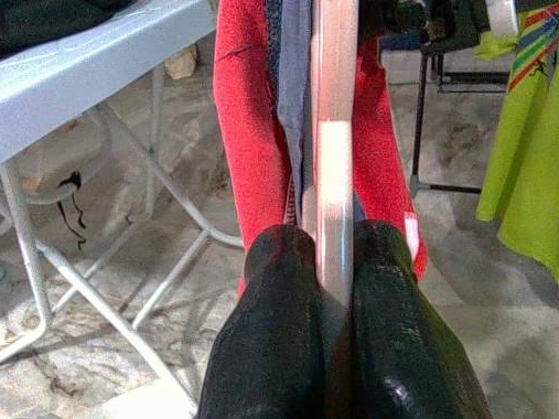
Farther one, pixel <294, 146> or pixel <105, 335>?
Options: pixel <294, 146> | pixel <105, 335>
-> pixel <105, 335>
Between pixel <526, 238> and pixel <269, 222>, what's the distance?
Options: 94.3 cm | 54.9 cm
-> 94.3 cm
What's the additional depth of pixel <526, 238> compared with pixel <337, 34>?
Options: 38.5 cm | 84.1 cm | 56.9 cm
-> 84.1 cm
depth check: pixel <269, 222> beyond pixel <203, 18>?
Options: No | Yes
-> No
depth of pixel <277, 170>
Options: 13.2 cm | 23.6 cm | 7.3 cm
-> 13.2 cm
